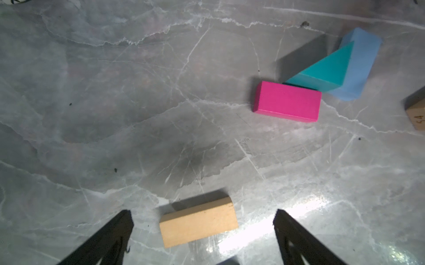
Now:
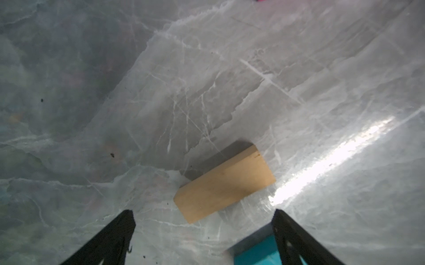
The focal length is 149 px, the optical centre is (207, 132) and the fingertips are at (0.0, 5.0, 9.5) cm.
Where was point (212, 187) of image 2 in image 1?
[193, 220]
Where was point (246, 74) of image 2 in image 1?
[236, 149]
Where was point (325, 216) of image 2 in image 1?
[263, 262]
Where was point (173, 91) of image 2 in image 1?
[185, 140]
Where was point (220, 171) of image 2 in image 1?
[202, 210]
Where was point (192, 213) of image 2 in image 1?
[170, 238]
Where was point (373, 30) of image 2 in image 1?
[305, 152]
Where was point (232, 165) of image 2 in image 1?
[212, 207]
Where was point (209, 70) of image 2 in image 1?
[214, 137]
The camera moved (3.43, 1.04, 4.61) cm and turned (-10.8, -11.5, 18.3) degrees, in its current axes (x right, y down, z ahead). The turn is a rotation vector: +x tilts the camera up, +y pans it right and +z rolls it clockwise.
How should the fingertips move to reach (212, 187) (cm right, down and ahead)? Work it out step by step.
Same point in image 1: (193, 220)
Lens distortion: small
Corrected for the turn = (193, 220) rotated by (10.8, 11.5, -18.3) degrees = (245, 182)
Disparity in x = 245 − 212 = 33 px
Pixels from centre = 245 − 207 = 38 px
Depth = (focal length × move right − pixels from centre × move ahead) ÷ disparity = (149 × 3.43 − 38 × 4.61) ÷ 33 = (511.07 − 175.18) ÷ 33 = 335.89 ÷ 33 = 10.2 cm
Right of the camera ≈ 0.4 cm
Down from the camera ≈ 3.5 cm
From the fingertips = (right, down, depth) − fingertips = (0.4, 3.5, 10.2) − (0.0, 5.0, 9.5) = (0.4, -1.5, 0.7) cm
If I closed now, would that point be between the fingertips? maybe
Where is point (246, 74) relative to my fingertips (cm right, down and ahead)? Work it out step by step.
Same point in image 1: (236, 149)
Lens distortion: small, but non-square pixels can throw off triangulation
Estimated depth ≈ 10.6 cm
Right of the camera ≈ 2.8 cm
Down from the camera ≈ -3.9 cm
From the fingertips = (right, down, depth) − fingertips = (2.8, -3.9, 10.6) − (0.0, 5.0, 9.5) = (2.8, -8.9, 1.1) cm
If I closed now, would that point be between the fingertips? no
